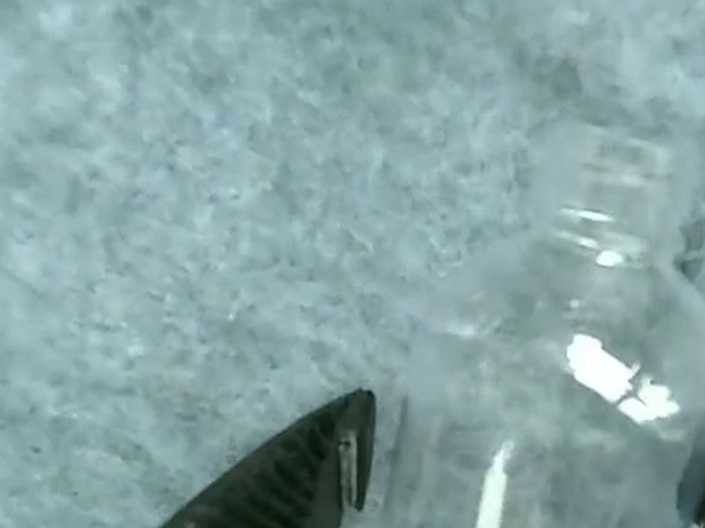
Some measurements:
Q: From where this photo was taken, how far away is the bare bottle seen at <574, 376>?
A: 10.9 centimeters
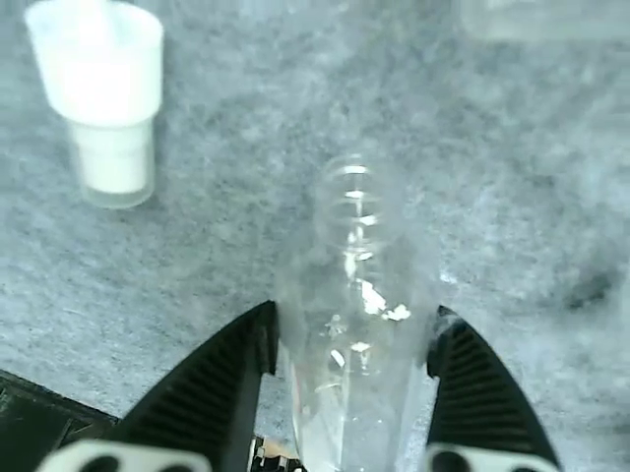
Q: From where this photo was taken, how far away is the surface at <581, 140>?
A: 10.1 centimeters
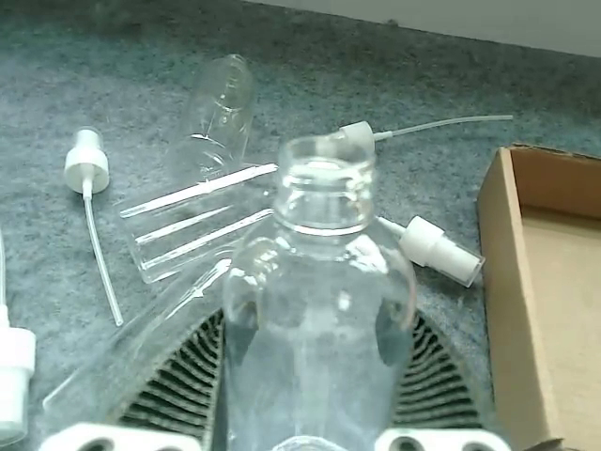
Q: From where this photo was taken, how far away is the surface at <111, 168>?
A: 26.5 centimeters
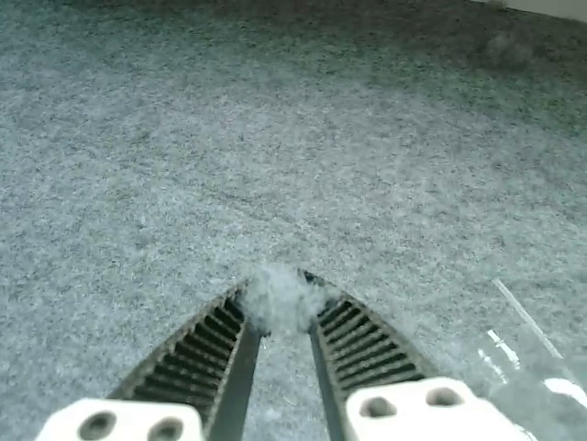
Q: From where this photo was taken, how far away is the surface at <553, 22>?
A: 36.7 centimeters
